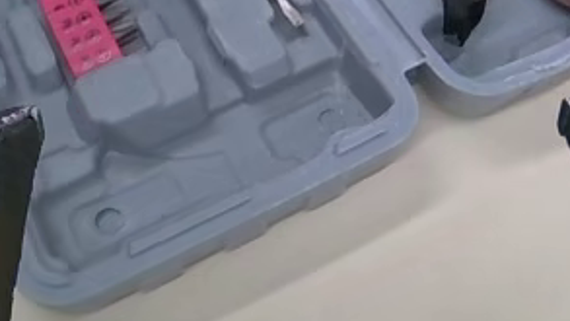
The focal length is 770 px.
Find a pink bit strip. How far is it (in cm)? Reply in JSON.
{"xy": [82, 35], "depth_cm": 23.5}
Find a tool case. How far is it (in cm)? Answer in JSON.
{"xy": [220, 131], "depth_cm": 22.5}
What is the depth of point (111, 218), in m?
0.213
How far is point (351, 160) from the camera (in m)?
0.208
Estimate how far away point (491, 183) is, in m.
0.224
